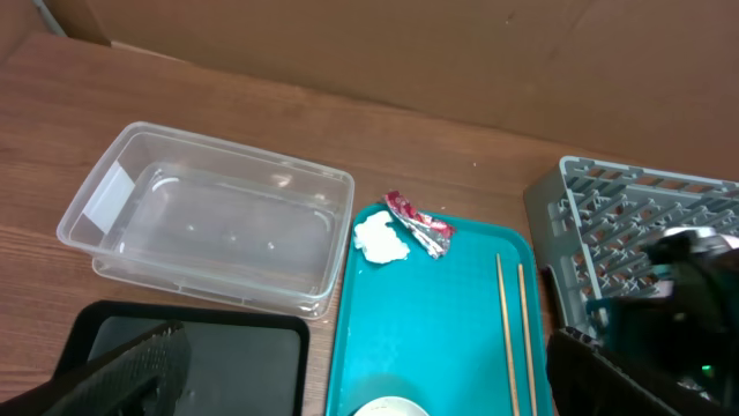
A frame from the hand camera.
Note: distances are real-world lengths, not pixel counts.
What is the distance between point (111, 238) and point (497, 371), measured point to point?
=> 56.0 cm.
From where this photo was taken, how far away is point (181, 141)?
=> 50.9 cm.
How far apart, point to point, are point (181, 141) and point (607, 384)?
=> 54.6 cm.
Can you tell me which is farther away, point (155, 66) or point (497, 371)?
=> Point (155, 66).
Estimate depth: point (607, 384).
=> 7.3 cm.
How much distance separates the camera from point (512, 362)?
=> 54.0 cm.
